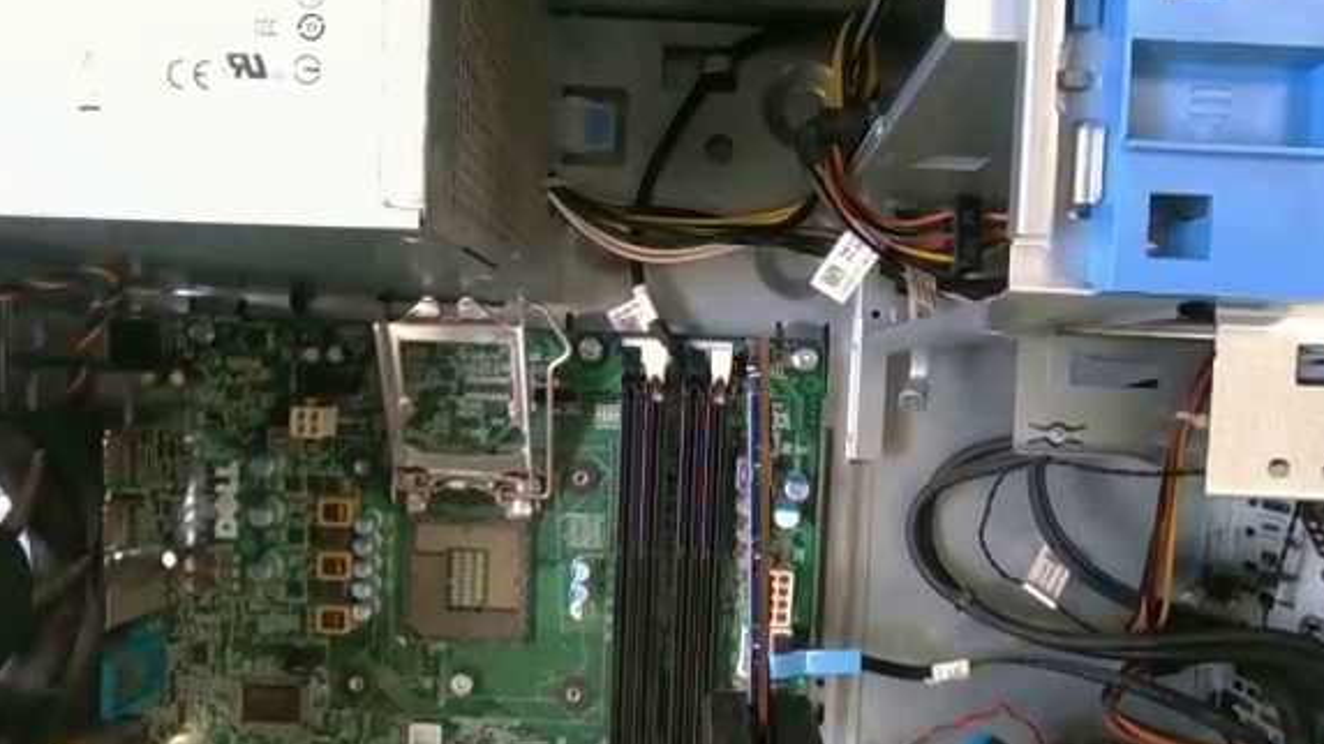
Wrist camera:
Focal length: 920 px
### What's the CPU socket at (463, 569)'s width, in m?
0.040m.

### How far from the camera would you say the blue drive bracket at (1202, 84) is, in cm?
15.6cm.

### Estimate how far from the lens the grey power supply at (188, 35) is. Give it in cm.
16.3cm.

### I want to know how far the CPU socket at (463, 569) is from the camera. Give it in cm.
31.2cm.

